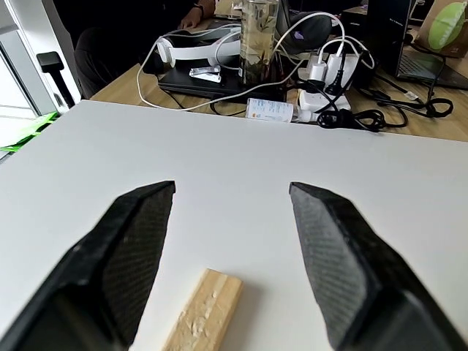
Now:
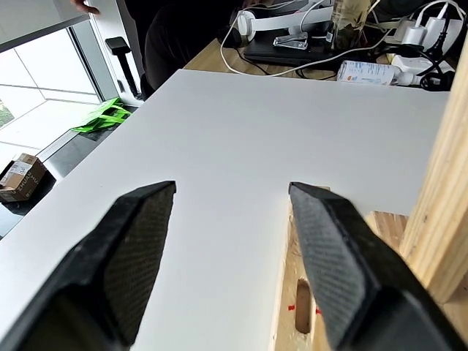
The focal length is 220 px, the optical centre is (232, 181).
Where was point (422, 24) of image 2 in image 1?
[324, 60]
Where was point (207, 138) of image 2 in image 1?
[89, 188]
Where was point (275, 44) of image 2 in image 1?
[191, 75]
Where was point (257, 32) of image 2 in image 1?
[176, 60]
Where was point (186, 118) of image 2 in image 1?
[74, 161]
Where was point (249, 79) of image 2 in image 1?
[160, 112]
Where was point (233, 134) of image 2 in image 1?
[120, 182]
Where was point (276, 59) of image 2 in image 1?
[192, 91]
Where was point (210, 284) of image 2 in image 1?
out of view
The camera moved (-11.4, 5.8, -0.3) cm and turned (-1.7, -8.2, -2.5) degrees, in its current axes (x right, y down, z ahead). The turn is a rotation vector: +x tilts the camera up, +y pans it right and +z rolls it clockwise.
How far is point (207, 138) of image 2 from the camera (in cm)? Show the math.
In image 1: (89, 188)
Lens distortion: small
Without the rotation = (89, 188) rotated by (1.7, 8.2, 2.5) degrees = (130, 176)
Parallax in x = 130 − 207 = -77 px
Pixels from centre = 130 − 232 = -102 px
Depth = (focal length × move right − pixels from centre × move ahead) / parallax = (220 × (-11.4) − (-102) × (-0.3)) / (-77) = (-2508 − 30.6) / (-77) = -2538.6 / (-77) = 33.0 cm
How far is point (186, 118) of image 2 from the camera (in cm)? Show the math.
In image 1: (74, 161)
Lens distortion: small
Without the rotation = (74, 161) rotated by (1.7, 8.2, 2.5) degrees = (118, 151)
Parallax in x = 118 − 186 = -68 px
Pixels from centre = 118 − 232 = -114 px
Depth = (focal length × move right − pixels from centre × move ahead) / parallax = (220 × (-11.4) − (-114) × (-0.3)) / (-68) = (-2508 − 34.2) / (-68) = -2542.2 / (-68) = 37.4 cm
